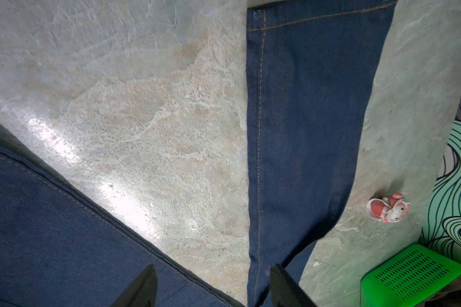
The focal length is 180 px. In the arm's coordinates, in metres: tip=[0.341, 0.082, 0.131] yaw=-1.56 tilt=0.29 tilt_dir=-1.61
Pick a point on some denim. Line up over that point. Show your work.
Denim: at (315, 42)
Spot straight below the gripper: (177, 164)
Error right in the picture ≈ 0.146 m
Error up in the picture ≈ 0.109 m
Picture right, in the arm's axes = (cos(yaw), sin(yaw)) = (cos(-1.56), sin(-1.56)) = (0.011, -1.000)
Picture up, in the arm's axes = (-sin(yaw), cos(yaw)) = (1.000, 0.011)
Move = error right × picture right + error up × picture up = 0.146 × (0.011, -1.000) + 0.109 × (1.000, 0.011) = (0.111, -0.145) m
Goal = tip + move = (0.341, 0.082) + (0.111, -0.145) = (0.452, -0.063) m
Distance to move = √(0.111² + (-0.145)²) = 0.183 m
Lined up before moving (within 0.02 m)? 0.183 ≥ 0.02, so no
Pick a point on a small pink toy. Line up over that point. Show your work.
Small pink toy: at (386, 210)
Spot straight below the gripper: (177, 164)
Error right in the picture ≈ 0.356 m
Error up in the picture ≈ -0.122 m
Picture right, in the arm's axes = (cos(yaw), sin(yaw)) = (cos(-1.56), sin(-1.56)) = (0.011, -1.000)
Picture up, in the arm's axes = (-sin(yaw), cos(yaw)) = (1.000, 0.011)
Move = error right × picture right + error up × picture up = 0.356 × (0.011, -1.000) + (-0.122) × (1.000, 0.011) = (-0.118, -0.357) m
Goal = tip + move = (0.341, 0.082) + (-0.118, -0.357) = (0.223, -0.275) m
Distance to move = √((-0.118)² + (-0.357)²) = 0.376 m
Lined up before moving (within 0.02 m)? 0.376 ≥ 0.02, so no
